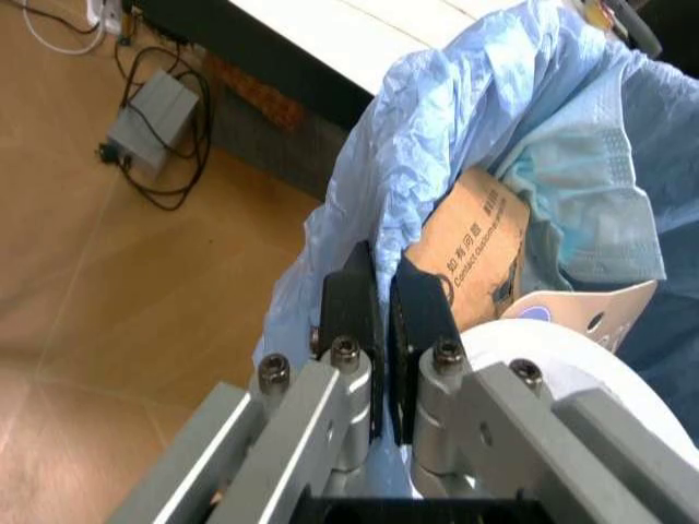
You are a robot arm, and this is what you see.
<question>Could you estimate how far pixel (135, 46) is from the camera, in inches? No need to be exact.</question>
<answer>It's about 43 inches away.</answer>
<question>Could you estimate how far pixel (618, 249) is from the camera, in inches? No need to be exact.</question>
<answer>It's about 6 inches away.</answer>
<question>Could you estimate how far pixel (464, 301) is from the camera, in inches? No need to be exact.</question>
<answer>It's about 6 inches away.</answer>
<question>Could you estimate how far pixel (560, 33) is from the camera, in inches? No need to be exact.</question>
<answer>It's about 6 inches away.</answer>
<question>Could you estimate how far pixel (326, 32) is from the camera, in inches? No need to be exact.</question>
<answer>It's about 10 inches away.</answer>
<question>Could you estimate how far pixel (390, 200) is from the camera, in inches? No need to be exact.</question>
<answer>It's about 5 inches away.</answer>
<question>From where this photo was taken, how far away is pixel (19, 106), in inches? No need to be exact.</question>
<answer>Its depth is about 34 inches.</answer>
